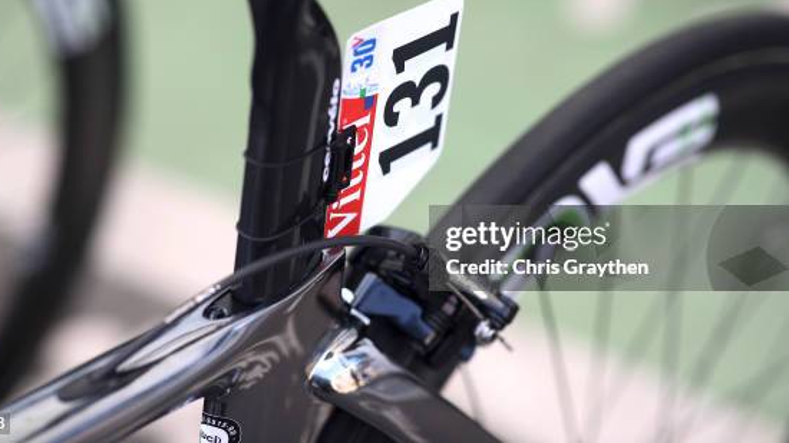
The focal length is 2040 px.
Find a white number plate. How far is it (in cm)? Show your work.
Pixel: (395, 108)
Edges: (357, 231), (429, 2)
Span in pixels = sqrt((429 - 357)^2 + (231 - 2)^2) = 240 px
Actual span: about 12.0 cm
Distance from the camera = focal length * actual span / span in pixels = 2040 * 12.0 / 240 = 102.0 cm
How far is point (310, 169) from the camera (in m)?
0.975
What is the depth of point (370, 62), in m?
0.985
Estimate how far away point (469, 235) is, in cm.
114.0
